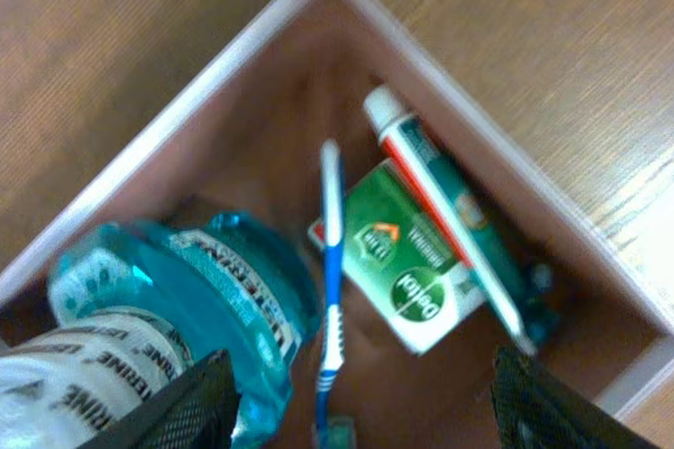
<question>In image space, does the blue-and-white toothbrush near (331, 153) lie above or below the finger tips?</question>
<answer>above</answer>
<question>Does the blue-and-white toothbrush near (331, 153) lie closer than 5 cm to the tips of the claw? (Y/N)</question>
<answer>N</answer>
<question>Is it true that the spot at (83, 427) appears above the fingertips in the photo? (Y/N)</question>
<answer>N</answer>
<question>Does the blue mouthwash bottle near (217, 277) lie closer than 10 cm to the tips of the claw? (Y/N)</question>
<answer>Y</answer>
